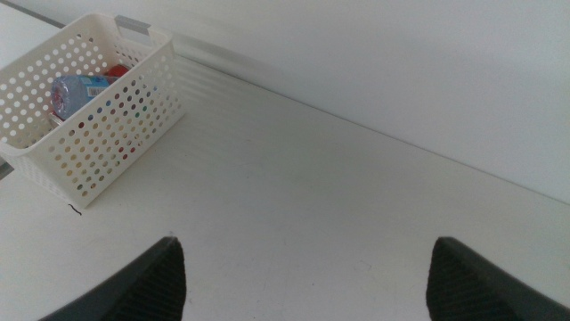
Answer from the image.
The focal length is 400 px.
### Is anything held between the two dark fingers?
No, the space between the dark fingers is empty.

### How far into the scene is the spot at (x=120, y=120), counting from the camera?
55 centimeters.

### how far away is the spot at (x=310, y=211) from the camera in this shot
54 centimeters.

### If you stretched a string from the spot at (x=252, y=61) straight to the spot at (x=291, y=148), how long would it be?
18 centimeters.

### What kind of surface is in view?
It is a plain, smooth, pale grey or white surface next to a light-coloured wall.

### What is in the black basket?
The basket is white, not black, and it holds a clear bluish plastic item and something red.

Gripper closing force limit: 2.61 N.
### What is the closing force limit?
The gripper's closing force limit is 2.61 N.

